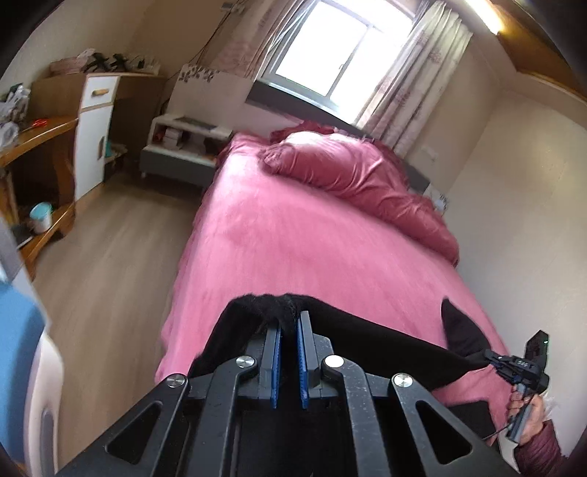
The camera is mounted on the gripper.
viewer distance to the spot at pixel (139, 233)	96.6 cm
the spot at pixel (317, 91) depth (from camera)	151.5 cm
the spot at pixel (335, 184) depth value	102.7 cm
measured depth of the spot at pixel (137, 244)	91.3 cm
range offset the spot at pixel (299, 192) behind the spot at pixel (199, 392)	83.1 cm
distance camera to the spot at pixel (220, 161)	120.5 cm
